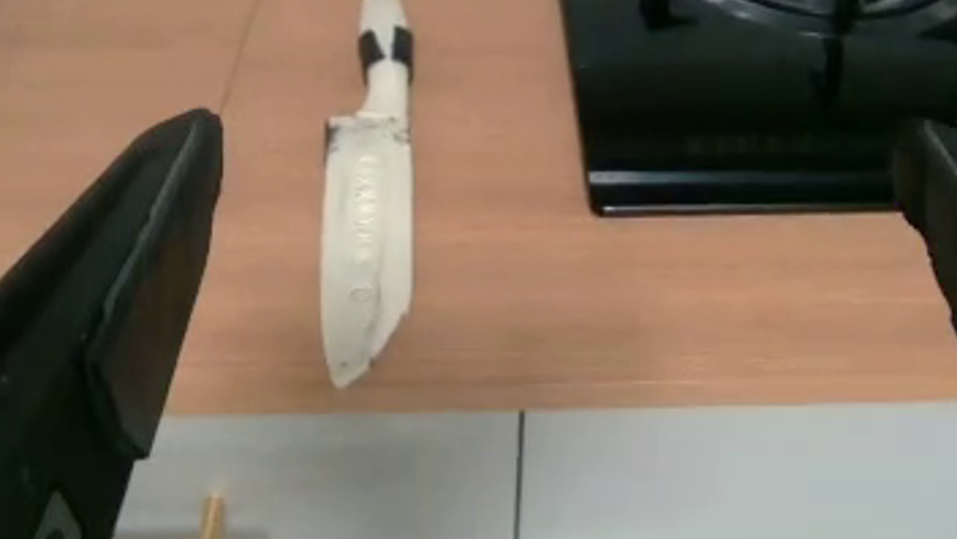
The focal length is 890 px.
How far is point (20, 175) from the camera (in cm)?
43.9
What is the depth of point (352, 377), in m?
0.363
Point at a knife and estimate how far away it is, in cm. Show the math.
Pixel: (368, 194)
Edge pixels: (324, 187), (411, 187)
Size in pixels = 411 - 324 = 87 px
Real size ≈ 4.1 cm
Distance = focal length * real size / size in pixels = 890 * 4.1 / 87 = 41.9 cm
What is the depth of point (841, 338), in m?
0.384
